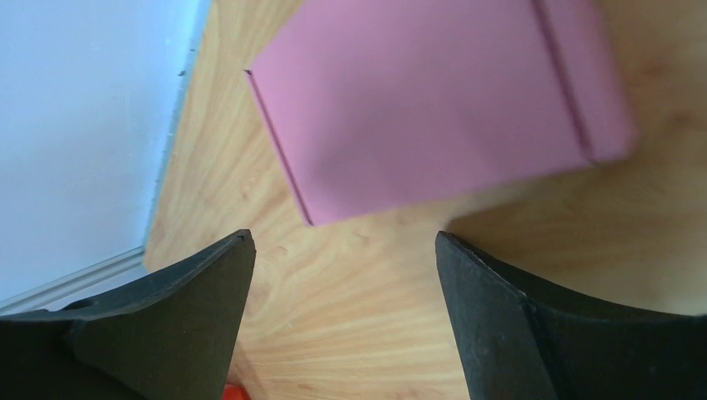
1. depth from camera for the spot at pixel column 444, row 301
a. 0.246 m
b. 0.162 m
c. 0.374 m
b
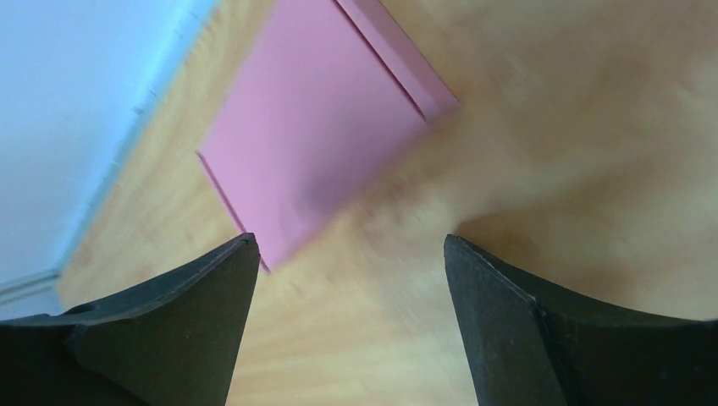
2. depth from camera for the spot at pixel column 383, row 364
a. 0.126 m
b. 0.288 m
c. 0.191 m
c
